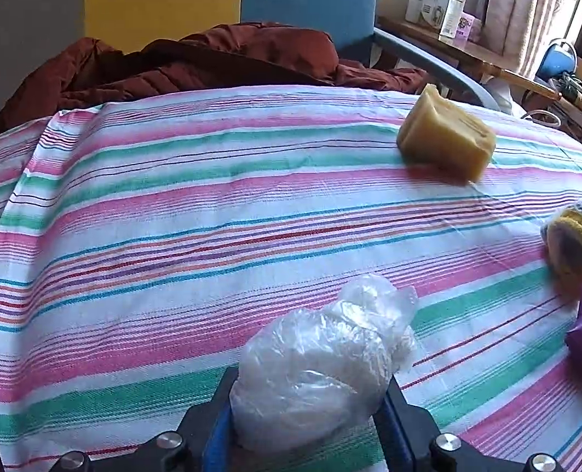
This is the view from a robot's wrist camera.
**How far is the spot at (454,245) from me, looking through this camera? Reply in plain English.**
It's 20 cm away.

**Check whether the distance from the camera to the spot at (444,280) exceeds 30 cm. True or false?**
false

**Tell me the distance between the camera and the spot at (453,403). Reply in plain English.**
The depth is 12 cm.

